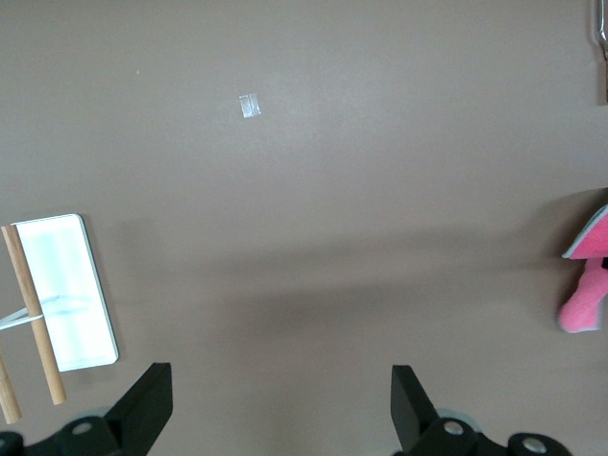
Question: Give the depth of the spot at pixel (355, 237) relative to the camera. Report lengths in mm.
Answer: 555

Question: The spot at pixel (254, 185) to the spot at pixel (337, 396), how far? Report lengths in mm.
Answer: 361

Question: does the spot at pixel (155, 27) exceed 310 millimeters in distance from the camera
Yes or no?
Answer: Yes

Question: Q: distance between the spot at pixel (522, 140) and the spot at pixel (355, 237)? Report lengths in mm.
Answer: 276

Question: How far would I have to move to get from the spot at pixel (466, 406) to the spot at pixel (155, 27) in a straight line? Report lengths in mm.
Answer: 742

Question: From where this photo was taken, how far away is the spot at pixel (254, 185)? Report lengths in mm.
Answer: 542

Question: camera to the spot at pixel (522, 140) distance pls
Report lengths in mm.
Answer: 531

